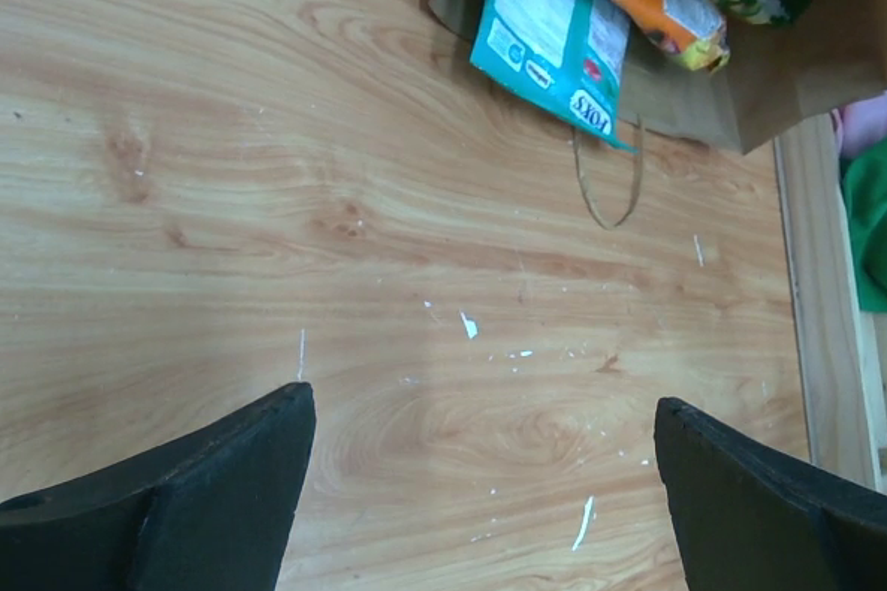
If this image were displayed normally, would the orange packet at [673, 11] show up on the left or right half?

Right.

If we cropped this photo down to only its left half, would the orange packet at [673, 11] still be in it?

No.

